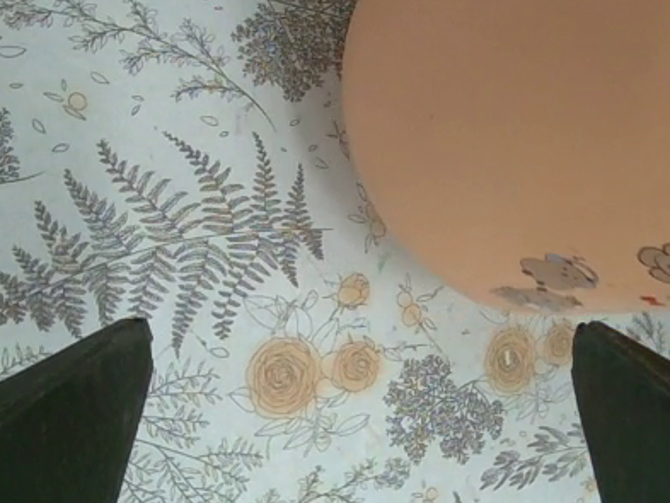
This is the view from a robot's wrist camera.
The z-distance from the camera to point (329, 7) is 37.5 cm.
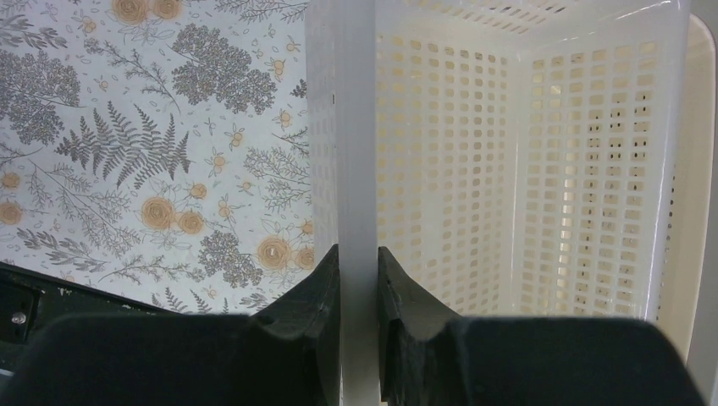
The z-distance from the camera to point (488, 67) is 25.1 cm.
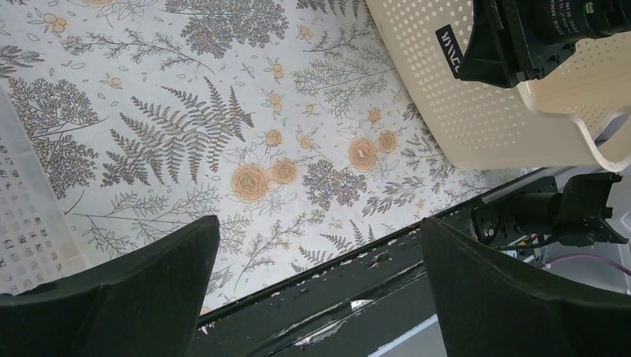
The z-distance from the camera to point (406, 32) is 42.0 cm.
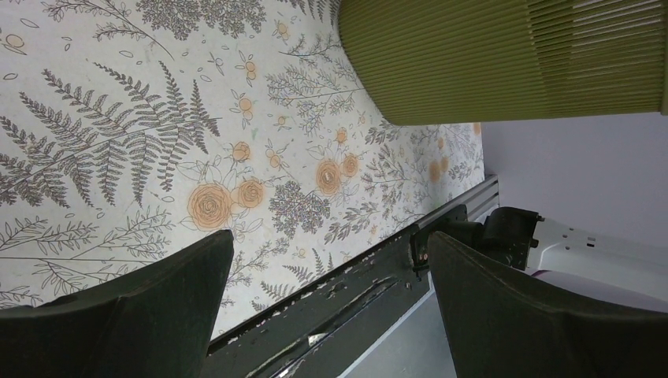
The z-distance from the camera to point (228, 348) is 30.4 cm.
